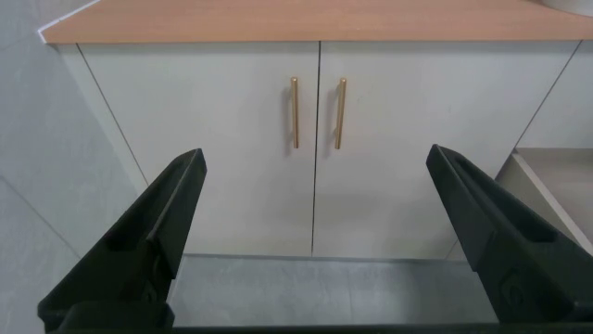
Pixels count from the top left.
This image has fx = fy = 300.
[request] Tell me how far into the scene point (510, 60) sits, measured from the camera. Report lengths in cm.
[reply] Close to 48.7 centimetres.
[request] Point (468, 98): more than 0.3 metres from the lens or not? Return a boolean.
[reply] true
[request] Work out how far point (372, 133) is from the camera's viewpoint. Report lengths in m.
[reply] I'd estimate 0.602 metres.
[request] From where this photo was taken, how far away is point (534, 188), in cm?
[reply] It's roughly 58.5 centimetres from the lens.
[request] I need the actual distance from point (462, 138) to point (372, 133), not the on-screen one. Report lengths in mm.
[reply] That's roughly 184 millimetres.
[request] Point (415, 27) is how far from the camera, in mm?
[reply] Looks like 473 millimetres.
